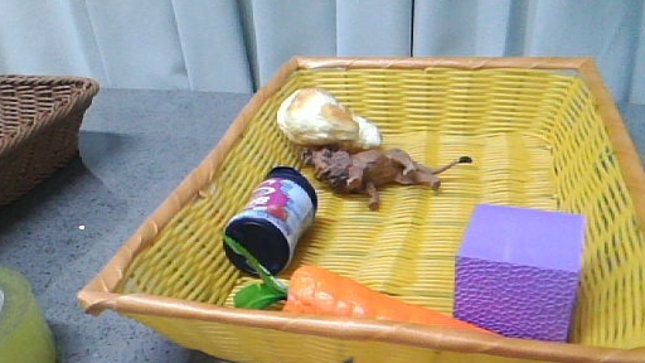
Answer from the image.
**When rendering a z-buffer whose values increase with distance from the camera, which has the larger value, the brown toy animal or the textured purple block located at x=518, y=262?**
The brown toy animal

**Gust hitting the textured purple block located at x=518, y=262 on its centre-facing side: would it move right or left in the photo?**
Right

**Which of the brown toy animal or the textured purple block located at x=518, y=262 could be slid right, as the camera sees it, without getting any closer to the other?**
The textured purple block

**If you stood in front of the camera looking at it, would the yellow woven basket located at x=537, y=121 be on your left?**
Yes

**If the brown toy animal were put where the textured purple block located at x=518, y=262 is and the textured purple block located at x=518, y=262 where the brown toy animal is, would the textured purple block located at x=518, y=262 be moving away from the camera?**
Yes

